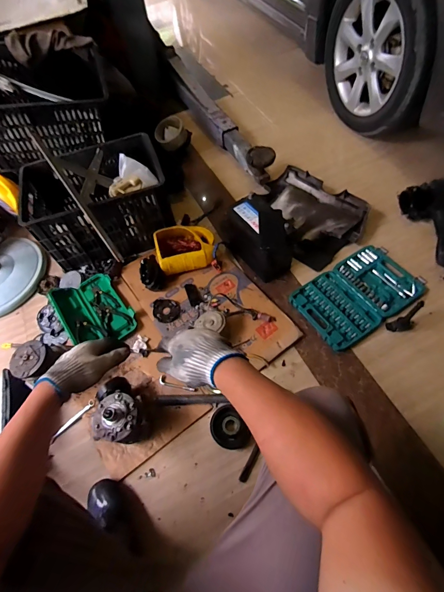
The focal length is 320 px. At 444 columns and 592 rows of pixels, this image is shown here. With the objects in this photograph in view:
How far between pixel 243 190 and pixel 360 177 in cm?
52.7

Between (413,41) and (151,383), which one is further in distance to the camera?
(413,41)

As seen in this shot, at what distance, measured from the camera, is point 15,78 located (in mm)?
1239

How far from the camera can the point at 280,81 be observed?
7.376 ft

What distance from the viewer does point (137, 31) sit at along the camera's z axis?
1.836 metres

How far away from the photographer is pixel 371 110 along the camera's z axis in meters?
1.454

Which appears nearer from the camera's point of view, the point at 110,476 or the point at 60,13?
the point at 110,476

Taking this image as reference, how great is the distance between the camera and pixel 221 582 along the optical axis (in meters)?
0.426

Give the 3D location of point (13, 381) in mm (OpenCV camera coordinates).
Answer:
(-578, 236, 873)

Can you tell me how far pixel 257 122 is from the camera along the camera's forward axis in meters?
1.776

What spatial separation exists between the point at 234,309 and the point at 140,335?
1.076 ft

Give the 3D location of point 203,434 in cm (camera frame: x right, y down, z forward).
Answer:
(-5.2, 39.0, 88.7)

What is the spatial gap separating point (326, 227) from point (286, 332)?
1.588 feet

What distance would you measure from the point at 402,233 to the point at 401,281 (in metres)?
0.244

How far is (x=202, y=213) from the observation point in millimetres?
1363

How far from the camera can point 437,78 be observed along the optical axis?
1.123 m

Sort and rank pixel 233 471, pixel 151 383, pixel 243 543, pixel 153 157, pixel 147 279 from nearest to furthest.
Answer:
pixel 243 543 → pixel 233 471 → pixel 151 383 → pixel 147 279 → pixel 153 157

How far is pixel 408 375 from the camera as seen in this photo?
3.040 feet

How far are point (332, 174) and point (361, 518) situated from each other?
4.688 ft

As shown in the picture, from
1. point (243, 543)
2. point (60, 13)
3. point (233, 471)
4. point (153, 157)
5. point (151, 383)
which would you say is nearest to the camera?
point (243, 543)

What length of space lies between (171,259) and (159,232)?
14.5 centimetres

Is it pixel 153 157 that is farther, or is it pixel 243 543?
pixel 153 157

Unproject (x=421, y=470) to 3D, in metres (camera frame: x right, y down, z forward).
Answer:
(0.542, 0.475, 0.858)
